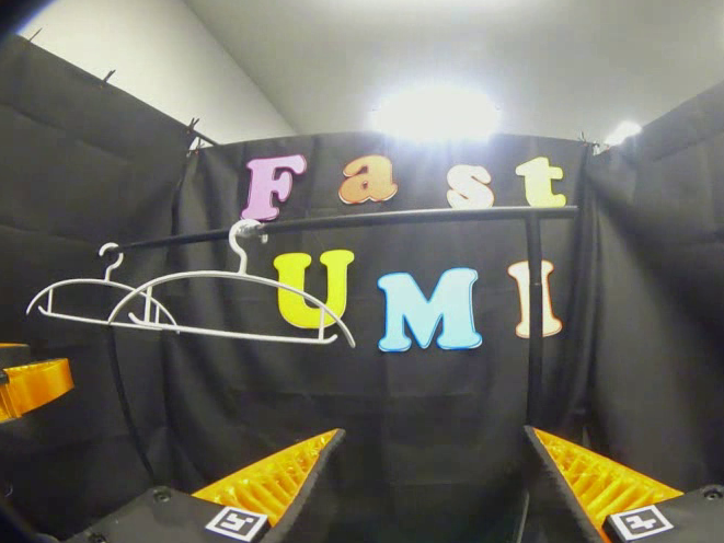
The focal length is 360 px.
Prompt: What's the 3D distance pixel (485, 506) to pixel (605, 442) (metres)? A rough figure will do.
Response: about 0.51 m

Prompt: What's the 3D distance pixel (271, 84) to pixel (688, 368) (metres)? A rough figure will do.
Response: about 3.25 m

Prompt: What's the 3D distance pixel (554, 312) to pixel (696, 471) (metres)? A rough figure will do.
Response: about 0.77 m

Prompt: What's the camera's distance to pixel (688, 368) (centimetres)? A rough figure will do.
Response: about 56 cm

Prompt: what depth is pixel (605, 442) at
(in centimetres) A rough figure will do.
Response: about 76 cm

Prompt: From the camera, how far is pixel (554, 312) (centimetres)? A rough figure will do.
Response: about 106 cm

